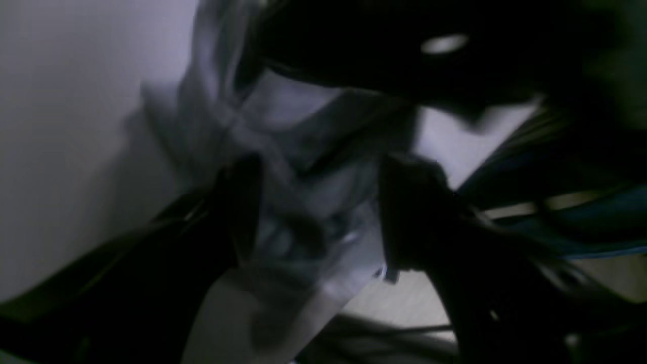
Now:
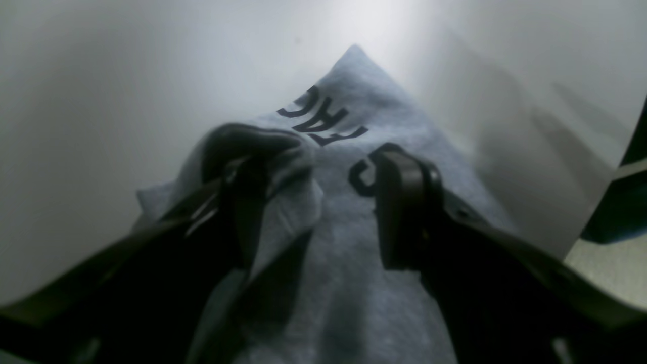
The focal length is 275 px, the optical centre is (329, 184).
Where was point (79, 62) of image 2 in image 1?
out of view
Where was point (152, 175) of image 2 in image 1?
[144, 75]
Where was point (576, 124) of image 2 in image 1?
[457, 131]
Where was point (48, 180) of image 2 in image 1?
[39, 50]
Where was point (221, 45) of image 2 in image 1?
out of view
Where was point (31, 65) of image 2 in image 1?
out of view
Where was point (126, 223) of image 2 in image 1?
[111, 104]
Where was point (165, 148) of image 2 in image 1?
[159, 58]
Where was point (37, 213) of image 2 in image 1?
[22, 73]
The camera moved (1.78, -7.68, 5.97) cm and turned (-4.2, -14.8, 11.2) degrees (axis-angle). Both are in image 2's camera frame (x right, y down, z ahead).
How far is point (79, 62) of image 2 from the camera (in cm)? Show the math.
Match in image 1: out of view, so can't triangulate
Depth ≈ 21.7 cm
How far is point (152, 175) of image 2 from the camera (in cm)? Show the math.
Match in image 1: (144, 75)
Lens distortion: small
With the camera's turn undone = (144, 75) rotated by (4.2, 14.8, -11.2) degrees = (213, 95)
Parallax in y = 95 - 175 = -80 px
Pixels from centre = 95 - 184 = -89 px
Depth = (focal length · move down - pixels from centre · move ahead) / parallax = (275 · (-7.68) - (-89) · 5.97) / (-80) = (-2112 - (-531.33)) / (-80) = -1580.67 / (-80) = 19.8 cm
